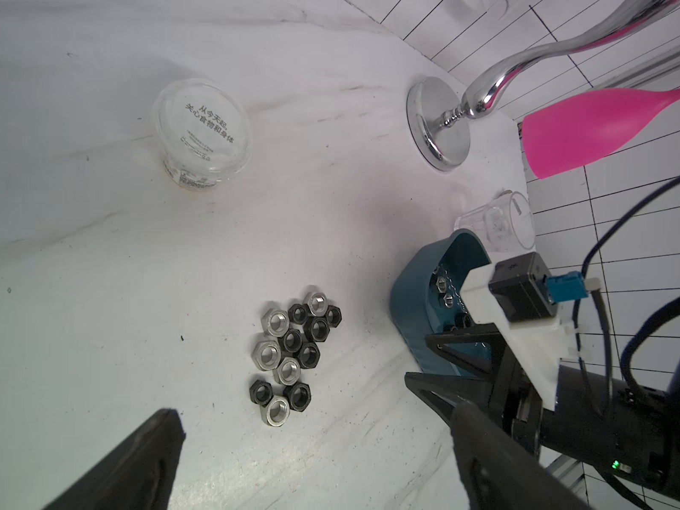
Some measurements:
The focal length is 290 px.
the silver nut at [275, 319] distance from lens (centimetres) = 28.1
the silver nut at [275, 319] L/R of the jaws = left
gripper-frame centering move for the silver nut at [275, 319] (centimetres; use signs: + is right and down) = [-3.1, 9.1]
